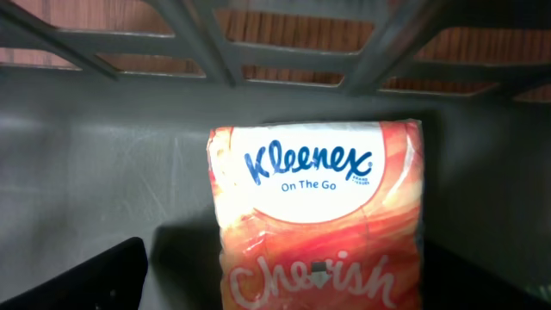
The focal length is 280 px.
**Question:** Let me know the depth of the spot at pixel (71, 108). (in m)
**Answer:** 0.095 meters from the camera.

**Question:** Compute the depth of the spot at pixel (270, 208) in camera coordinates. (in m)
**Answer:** Roughly 0.073 meters.

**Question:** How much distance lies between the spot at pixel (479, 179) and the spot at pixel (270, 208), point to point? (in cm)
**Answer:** 7.3 centimeters or so.

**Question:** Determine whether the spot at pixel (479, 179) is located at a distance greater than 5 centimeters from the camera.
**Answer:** Yes

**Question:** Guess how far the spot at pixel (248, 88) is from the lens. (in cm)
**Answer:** Close to 9.1 centimeters.

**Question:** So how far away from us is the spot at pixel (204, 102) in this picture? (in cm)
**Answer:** Around 9.2 centimeters.

